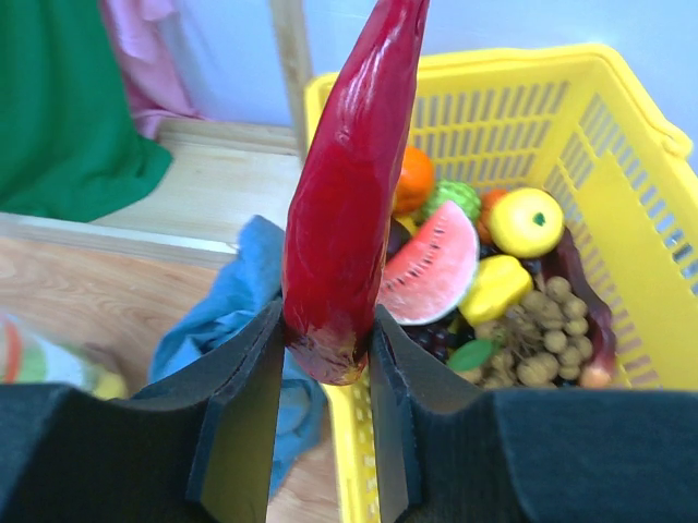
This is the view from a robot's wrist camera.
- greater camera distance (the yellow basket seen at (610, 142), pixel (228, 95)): pixel (228, 95)
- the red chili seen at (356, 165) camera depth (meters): 0.083
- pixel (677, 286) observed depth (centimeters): 36.0
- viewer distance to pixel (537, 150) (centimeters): 52.7
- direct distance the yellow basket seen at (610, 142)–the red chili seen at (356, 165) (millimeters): 443
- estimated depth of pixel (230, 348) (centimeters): 10.0
